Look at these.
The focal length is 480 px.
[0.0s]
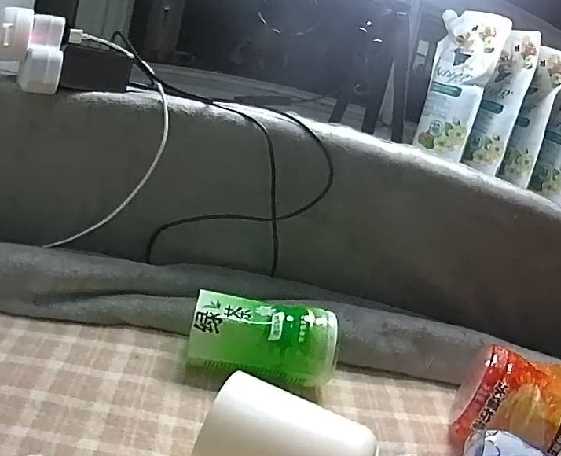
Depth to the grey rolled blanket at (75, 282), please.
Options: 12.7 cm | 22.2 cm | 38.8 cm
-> 38.8 cm
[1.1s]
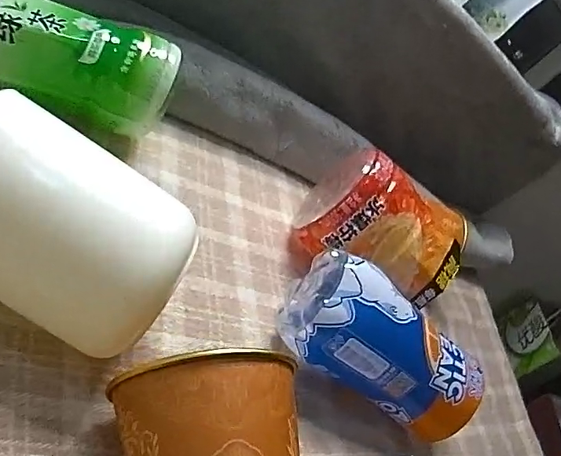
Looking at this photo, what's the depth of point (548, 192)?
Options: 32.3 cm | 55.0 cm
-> 55.0 cm
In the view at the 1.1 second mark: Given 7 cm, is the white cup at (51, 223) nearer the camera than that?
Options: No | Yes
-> No
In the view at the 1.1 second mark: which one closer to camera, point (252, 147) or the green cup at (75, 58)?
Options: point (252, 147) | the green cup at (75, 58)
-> the green cup at (75, 58)
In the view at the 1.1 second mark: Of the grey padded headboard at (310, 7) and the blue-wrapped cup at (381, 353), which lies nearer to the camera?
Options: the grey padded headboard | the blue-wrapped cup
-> the blue-wrapped cup
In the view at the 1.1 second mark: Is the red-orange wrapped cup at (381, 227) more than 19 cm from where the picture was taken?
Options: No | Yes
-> Yes
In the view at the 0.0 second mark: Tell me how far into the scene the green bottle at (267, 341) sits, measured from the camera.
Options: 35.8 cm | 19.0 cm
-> 35.8 cm
